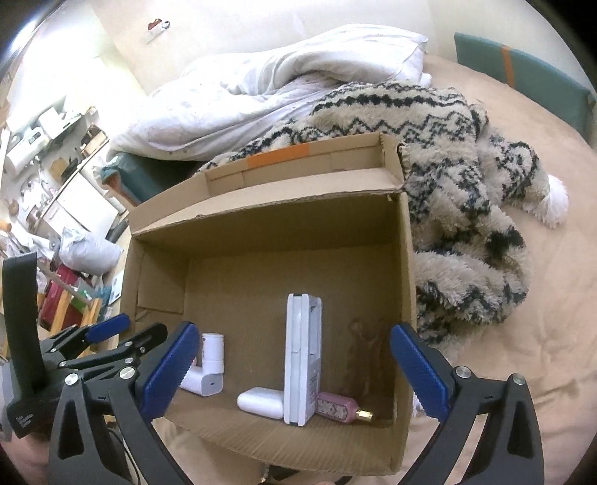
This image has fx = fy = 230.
**Range to the point at (173, 238)?
[a] 4 in [b] 19 in [c] 9 in [d] 40 in**
c

**Quick one: depth of the point at (188, 334)? No need to be exact.**
4 in

**Farther one, the point at (318, 77) or the point at (322, 155)?
[a] the point at (322, 155) [b] the point at (318, 77)**
b

**At what distance from the camera does the point at (118, 310) appear?
[a] 76 in [b] 212 in [c] 127 in [d] 45 in**
d

**Say whether the point at (380, 267) is located less than 5 in from the camera that shot this.
[a] No [b] Yes**
a

